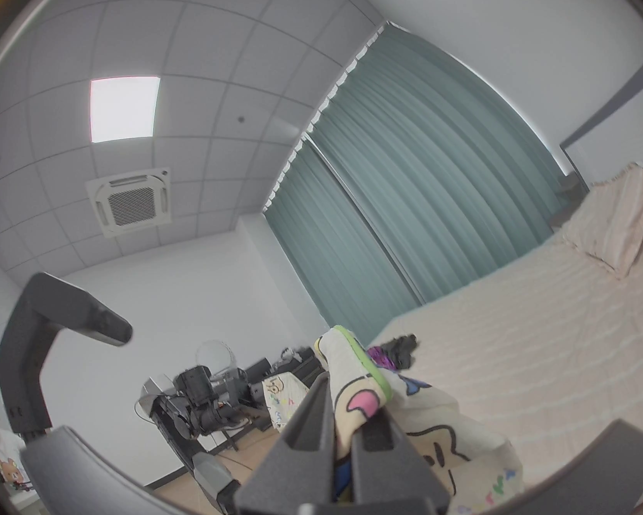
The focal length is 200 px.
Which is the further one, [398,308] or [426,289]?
[398,308]

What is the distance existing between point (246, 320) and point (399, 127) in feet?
10.009

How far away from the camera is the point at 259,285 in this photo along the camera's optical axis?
3139 millimetres

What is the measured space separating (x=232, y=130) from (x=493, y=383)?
2.673 metres

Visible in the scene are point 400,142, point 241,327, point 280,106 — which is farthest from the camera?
point 241,327

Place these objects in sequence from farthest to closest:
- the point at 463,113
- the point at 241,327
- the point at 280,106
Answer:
1. the point at 241,327
2. the point at 280,106
3. the point at 463,113

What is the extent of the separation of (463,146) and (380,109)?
0.896 metres

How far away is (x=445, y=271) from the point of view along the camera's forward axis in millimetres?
1669

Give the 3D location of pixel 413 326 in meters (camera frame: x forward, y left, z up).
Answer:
(1.309, -0.671, -0.500)

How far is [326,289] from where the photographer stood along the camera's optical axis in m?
2.860

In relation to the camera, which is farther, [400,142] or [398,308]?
[398,308]

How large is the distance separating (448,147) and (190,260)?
3529mm

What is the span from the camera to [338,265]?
2.593m

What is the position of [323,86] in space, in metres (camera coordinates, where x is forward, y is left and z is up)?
(1.894, 0.009, 1.963)

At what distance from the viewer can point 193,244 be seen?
292.6cm

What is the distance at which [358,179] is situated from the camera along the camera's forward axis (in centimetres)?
207.5

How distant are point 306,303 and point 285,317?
0.383 m

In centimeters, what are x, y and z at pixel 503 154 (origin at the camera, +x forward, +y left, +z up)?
(111.8, -142.5, 85.3)

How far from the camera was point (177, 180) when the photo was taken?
1.937m

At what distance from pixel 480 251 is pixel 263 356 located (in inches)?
114.85

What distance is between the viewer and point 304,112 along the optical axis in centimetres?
213.3

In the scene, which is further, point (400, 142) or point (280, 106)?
point (280, 106)

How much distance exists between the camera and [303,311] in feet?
9.654
